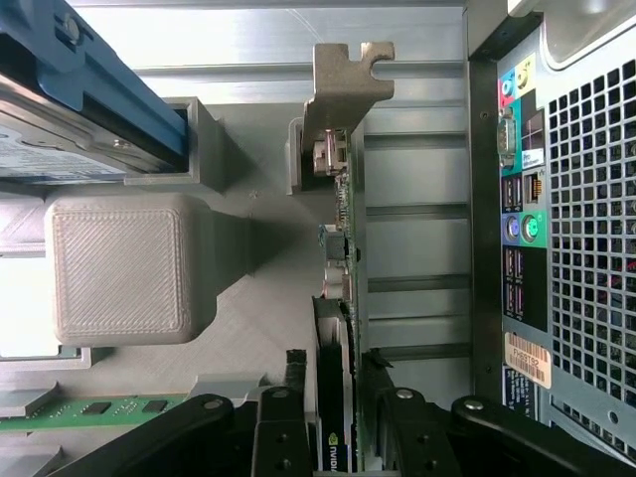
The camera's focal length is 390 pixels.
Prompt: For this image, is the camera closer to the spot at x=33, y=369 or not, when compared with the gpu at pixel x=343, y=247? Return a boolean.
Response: False

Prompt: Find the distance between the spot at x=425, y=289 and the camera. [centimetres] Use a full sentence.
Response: The range from the camera to the spot at x=425, y=289 is 22.1 centimetres.

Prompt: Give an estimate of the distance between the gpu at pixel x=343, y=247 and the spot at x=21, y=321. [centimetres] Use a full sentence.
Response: The spot at x=21, y=321 lies at a distance from the gpu at pixel x=343, y=247 of about 16.9 centimetres.

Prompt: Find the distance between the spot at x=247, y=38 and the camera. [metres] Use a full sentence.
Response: From where the picture was taken, the spot at x=247, y=38 is about 0.215 metres away.

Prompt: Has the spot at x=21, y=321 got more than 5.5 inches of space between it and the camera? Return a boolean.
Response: True

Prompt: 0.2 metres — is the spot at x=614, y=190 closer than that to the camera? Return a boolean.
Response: True

